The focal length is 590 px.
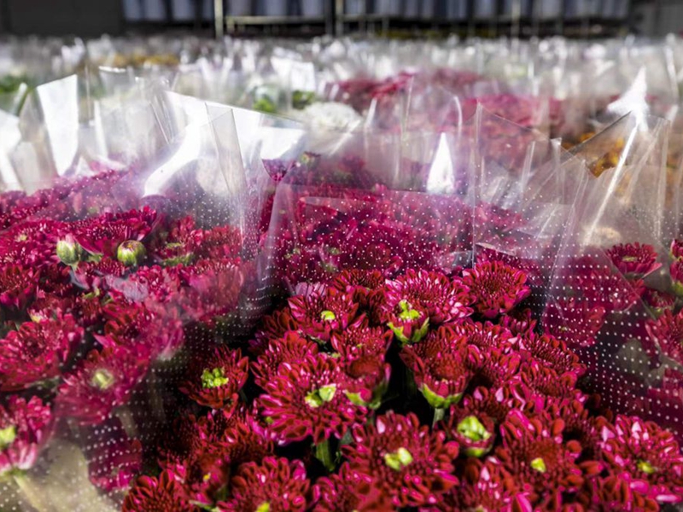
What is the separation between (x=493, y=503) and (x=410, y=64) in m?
2.09

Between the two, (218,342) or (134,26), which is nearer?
(218,342)

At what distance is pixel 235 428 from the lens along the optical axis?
458mm

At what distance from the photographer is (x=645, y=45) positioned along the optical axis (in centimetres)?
284

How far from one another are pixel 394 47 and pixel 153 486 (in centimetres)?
251

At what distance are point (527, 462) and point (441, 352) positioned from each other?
0.35ft

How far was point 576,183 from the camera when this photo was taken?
631 millimetres

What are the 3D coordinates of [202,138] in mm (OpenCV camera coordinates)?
(-154, -130, 656)

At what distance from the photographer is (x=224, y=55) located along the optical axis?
8.37 ft

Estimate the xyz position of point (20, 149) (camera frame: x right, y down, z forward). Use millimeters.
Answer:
(-565, -187, 1036)

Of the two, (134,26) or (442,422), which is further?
(134,26)

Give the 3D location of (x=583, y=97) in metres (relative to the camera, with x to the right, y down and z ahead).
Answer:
(0.66, -0.43, 1.62)

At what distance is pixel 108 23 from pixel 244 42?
2043 millimetres

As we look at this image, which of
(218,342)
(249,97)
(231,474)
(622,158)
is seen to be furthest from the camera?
(249,97)

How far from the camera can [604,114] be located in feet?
4.72

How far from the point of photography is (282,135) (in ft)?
2.88

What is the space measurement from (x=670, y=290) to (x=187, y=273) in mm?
463

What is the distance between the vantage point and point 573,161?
2.13ft

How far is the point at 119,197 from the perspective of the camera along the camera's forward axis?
0.72 meters

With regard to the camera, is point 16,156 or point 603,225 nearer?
point 603,225

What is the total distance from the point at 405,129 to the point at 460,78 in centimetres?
83

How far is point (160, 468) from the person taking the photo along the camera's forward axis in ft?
1.56

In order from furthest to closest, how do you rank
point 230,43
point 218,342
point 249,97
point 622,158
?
1. point 230,43
2. point 249,97
3. point 622,158
4. point 218,342
